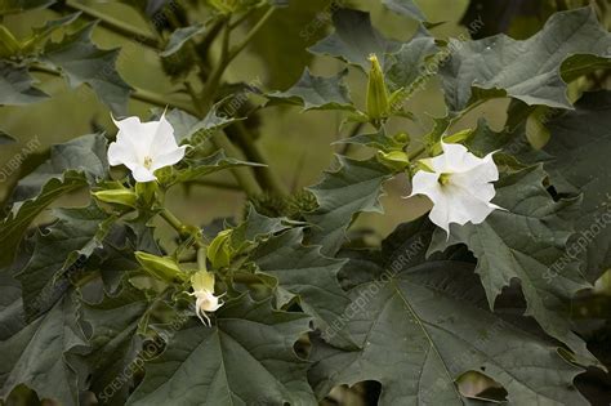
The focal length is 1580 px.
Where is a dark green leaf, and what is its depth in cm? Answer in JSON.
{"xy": [527, 251], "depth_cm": 101.3}
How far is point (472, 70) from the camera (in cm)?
110.1
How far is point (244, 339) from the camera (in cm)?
98.2
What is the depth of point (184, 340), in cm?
98.4
